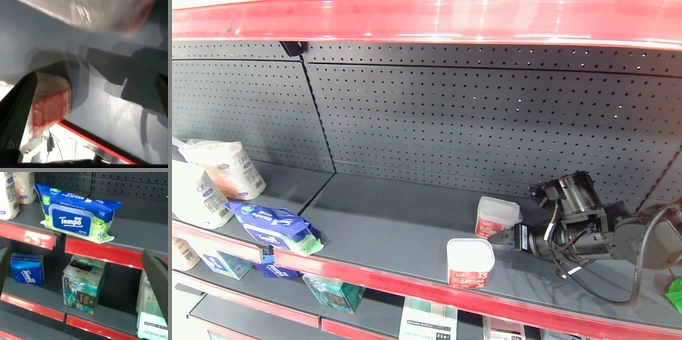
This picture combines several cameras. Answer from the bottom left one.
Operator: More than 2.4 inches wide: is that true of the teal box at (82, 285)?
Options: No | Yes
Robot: Yes
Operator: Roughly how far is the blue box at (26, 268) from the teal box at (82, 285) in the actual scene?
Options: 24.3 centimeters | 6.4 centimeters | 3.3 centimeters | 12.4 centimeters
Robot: 24.3 centimeters
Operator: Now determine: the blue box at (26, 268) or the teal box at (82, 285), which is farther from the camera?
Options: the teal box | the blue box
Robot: the blue box
